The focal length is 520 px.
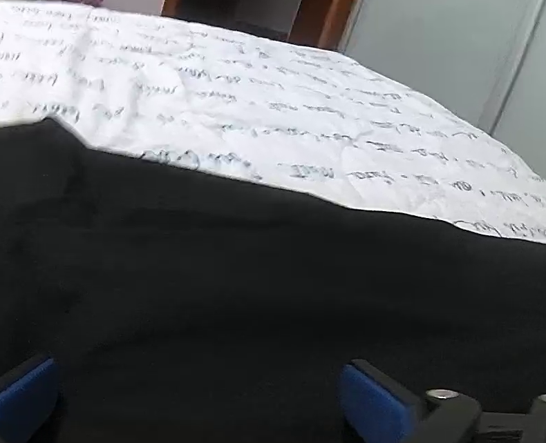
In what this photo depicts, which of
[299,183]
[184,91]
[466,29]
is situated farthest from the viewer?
[466,29]

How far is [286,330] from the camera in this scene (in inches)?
7.94

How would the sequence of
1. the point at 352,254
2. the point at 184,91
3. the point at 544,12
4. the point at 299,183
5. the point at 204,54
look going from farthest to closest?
the point at 544,12
the point at 204,54
the point at 184,91
the point at 299,183
the point at 352,254

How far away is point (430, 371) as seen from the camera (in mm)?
210

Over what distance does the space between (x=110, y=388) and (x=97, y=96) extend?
265mm

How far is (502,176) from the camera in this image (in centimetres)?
53.5

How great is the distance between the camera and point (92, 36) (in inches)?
20.22

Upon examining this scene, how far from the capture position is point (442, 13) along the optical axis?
1.205m

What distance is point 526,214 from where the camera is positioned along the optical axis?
457 millimetres

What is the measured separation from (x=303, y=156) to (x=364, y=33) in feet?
4.374

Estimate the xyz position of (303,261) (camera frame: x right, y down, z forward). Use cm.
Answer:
(1.4, 1.9, 24.6)

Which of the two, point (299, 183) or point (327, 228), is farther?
point (299, 183)

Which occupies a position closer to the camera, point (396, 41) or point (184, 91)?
point (184, 91)

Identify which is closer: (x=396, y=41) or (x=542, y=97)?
(x=542, y=97)

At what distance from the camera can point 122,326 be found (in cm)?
17.0

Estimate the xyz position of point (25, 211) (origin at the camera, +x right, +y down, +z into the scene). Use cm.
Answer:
(-10.9, -0.5, 21.0)

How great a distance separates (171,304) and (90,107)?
0.205 metres

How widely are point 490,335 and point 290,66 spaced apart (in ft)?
1.571

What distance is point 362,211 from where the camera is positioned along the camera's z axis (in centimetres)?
30.6

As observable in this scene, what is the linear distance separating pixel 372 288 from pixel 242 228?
7.0 centimetres

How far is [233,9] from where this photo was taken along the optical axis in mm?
3936

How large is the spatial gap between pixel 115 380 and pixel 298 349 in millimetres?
74

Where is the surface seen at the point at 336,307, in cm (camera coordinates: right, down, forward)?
(2.8, 3.7, 22.2)
